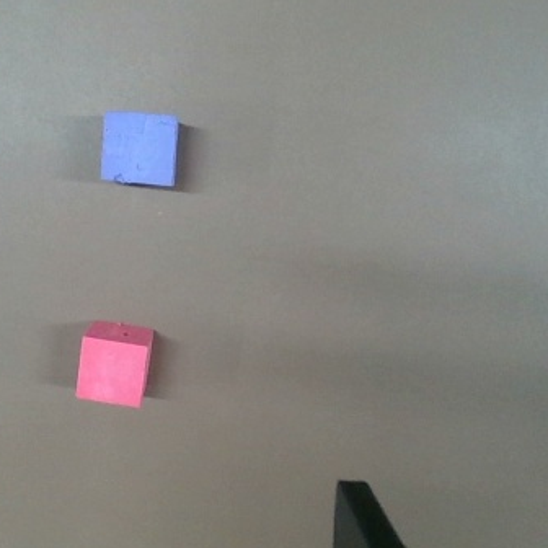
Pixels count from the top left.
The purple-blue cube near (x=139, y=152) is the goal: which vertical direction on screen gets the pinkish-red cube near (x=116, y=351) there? up
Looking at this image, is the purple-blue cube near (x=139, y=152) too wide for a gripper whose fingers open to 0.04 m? yes
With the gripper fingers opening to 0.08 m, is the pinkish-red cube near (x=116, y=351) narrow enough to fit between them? yes
